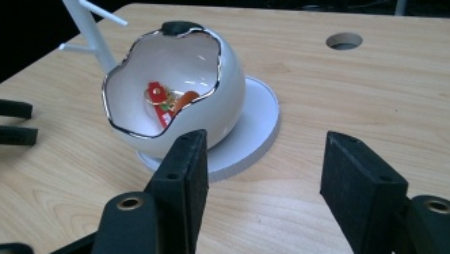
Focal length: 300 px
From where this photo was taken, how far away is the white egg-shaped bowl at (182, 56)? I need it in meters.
Around 0.316 meters.
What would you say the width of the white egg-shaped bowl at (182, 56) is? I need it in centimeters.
Around 12.1 centimeters.
